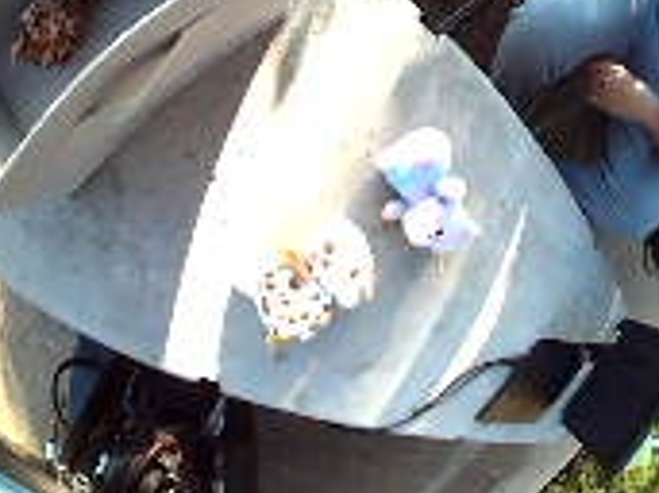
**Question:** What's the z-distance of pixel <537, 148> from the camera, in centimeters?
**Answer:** 40.2 centimeters

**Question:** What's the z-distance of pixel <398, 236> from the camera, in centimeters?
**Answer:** 37.8 centimeters

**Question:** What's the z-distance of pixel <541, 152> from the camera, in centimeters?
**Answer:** 40.6 centimeters

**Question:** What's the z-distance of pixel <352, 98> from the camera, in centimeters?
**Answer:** 31.4 centimeters

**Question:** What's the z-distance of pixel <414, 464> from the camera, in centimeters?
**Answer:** 138.8 centimeters

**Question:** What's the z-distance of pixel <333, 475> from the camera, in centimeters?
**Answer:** 125.4 centimeters

